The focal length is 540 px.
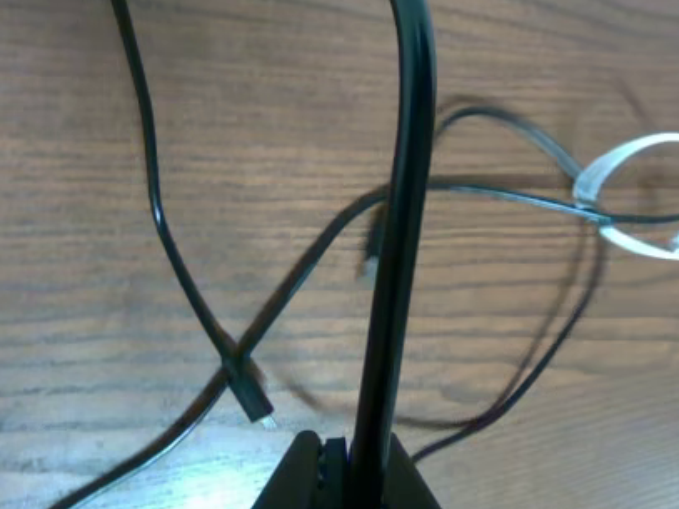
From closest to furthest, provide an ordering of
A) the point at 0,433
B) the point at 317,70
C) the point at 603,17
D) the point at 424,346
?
the point at 0,433
the point at 317,70
the point at 424,346
the point at 603,17

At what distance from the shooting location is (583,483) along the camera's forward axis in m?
0.32

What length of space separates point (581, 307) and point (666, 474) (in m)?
0.14

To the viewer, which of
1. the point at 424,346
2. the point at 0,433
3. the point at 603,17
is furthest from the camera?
the point at 603,17

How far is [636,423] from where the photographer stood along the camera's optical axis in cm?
32.9

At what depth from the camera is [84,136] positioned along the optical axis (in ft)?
0.72

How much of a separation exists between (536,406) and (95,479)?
227mm

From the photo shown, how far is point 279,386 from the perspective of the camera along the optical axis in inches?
9.87

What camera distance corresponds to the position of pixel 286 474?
2.92 inches

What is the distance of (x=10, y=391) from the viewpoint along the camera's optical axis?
0.21 metres

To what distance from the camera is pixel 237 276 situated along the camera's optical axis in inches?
9.56

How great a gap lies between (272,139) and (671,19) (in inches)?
10.28

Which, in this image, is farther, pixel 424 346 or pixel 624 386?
pixel 624 386

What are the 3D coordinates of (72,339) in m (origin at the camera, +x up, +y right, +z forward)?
(-0.035, -0.109, 0.221)

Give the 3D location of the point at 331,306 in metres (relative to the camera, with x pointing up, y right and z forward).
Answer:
(-0.025, -0.004, 0.258)

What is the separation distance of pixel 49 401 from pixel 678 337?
354 mm

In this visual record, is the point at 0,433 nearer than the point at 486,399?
Yes

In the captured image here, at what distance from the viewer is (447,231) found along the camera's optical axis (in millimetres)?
278

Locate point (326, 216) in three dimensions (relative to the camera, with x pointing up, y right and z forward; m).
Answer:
(0.018, -0.006, 0.256)

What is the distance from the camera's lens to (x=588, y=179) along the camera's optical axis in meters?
0.31

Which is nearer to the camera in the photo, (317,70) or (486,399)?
(317,70)

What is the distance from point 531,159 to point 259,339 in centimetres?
17.4

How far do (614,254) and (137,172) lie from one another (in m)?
0.27
